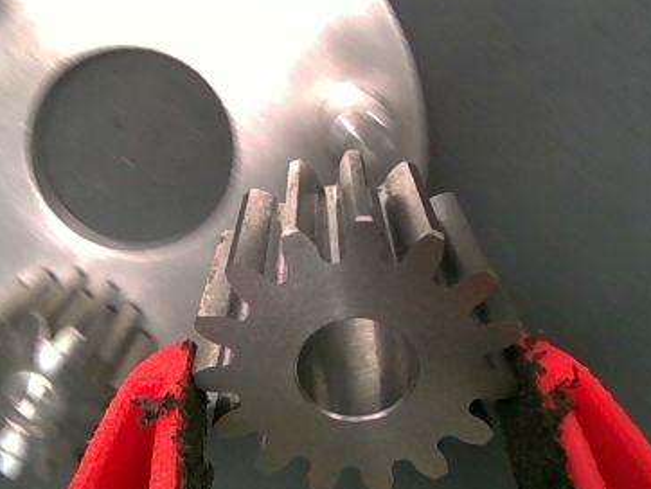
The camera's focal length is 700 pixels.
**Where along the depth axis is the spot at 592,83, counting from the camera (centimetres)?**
Roughly 16.2 centimetres

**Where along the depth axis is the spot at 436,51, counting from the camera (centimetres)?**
Roughly 15.8 centimetres

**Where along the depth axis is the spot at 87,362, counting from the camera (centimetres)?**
Roughly 15.2 centimetres

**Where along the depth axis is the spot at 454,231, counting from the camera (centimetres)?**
Roughly 9.0 centimetres

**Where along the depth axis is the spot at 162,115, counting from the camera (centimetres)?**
Roughly 16.3 centimetres

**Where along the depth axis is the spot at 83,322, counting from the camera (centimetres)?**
Roughly 15.8 centimetres

